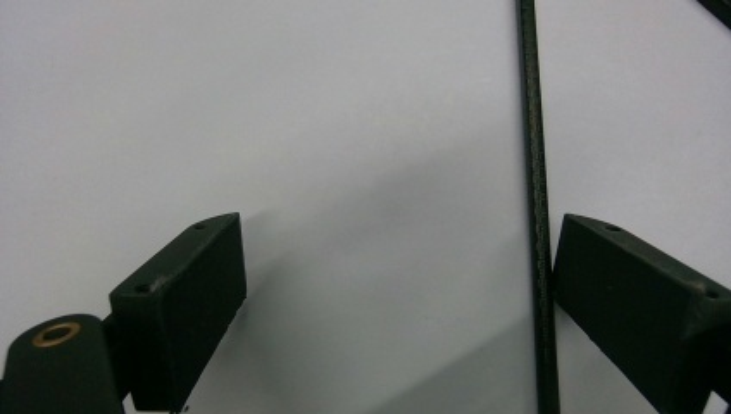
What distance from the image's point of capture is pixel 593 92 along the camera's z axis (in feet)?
0.419

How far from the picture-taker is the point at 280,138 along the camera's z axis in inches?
5.17

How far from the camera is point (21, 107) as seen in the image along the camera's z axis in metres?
0.141

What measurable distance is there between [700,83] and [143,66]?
0.200 meters

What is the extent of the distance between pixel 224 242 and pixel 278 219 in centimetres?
4.3

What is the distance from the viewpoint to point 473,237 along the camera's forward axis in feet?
0.394

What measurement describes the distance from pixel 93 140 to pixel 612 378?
0.183m

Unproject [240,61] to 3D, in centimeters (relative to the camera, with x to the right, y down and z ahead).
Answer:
(-4.6, -5.4, 14.0)

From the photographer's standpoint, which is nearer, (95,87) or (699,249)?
(699,249)

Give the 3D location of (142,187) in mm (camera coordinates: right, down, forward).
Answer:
(-78, -7, 131)

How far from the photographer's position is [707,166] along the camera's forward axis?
0.117 meters

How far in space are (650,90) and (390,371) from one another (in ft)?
0.420

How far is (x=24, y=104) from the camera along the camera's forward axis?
0.142 meters

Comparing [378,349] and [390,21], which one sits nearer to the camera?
[378,349]

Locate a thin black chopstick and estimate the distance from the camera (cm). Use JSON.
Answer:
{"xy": [537, 207], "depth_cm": 11.9}

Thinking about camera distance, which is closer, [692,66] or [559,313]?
[559,313]

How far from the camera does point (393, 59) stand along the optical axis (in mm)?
135

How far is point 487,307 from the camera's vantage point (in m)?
0.116
